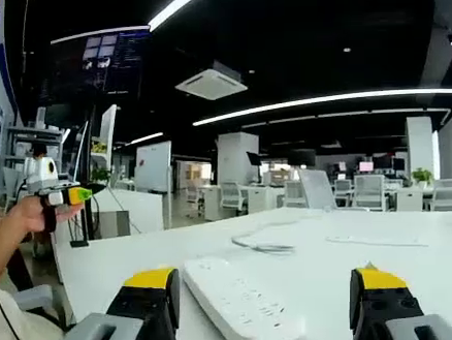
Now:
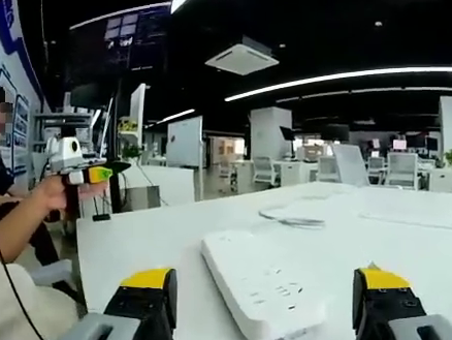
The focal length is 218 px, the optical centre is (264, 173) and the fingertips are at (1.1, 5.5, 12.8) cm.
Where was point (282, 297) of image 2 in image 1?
[267, 317]
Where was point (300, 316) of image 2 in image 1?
[285, 332]
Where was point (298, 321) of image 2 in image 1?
[284, 336]
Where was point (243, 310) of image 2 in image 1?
[233, 329]
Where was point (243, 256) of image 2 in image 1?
[225, 282]
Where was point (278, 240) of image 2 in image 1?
[253, 266]
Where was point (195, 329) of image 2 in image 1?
out of view
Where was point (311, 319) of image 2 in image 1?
[295, 334]
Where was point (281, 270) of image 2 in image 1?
[261, 293]
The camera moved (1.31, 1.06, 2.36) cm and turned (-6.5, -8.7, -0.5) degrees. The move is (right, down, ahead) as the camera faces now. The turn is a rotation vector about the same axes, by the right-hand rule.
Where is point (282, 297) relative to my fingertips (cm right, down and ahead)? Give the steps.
Match in image 1: (267, 317)
Lens distortion: too large to triangulate
Depth: about 15.5 cm
Right of the camera: about 1.4 cm
Down from the camera: about 10.0 cm
Offset = (right, down, depth) - fingertips = (1.4, 10.0, 15.5) - (1.1, 5.5, 12.8) = (0.3, 4.5, 2.7) cm
Between the fingers? no
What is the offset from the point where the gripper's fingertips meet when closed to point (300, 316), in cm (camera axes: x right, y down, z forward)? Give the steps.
Match in image 1: (285, 332)
Lens distortion: too large to triangulate
Depth: about 13.7 cm
Right of the camera: about 2.7 cm
Down from the camera: about 10.8 cm
Offset = (right, down, depth) - fingertips = (2.7, 10.8, 13.7) - (1.1, 5.5, 12.8) = (1.6, 5.3, 0.9) cm
Between the fingers? no
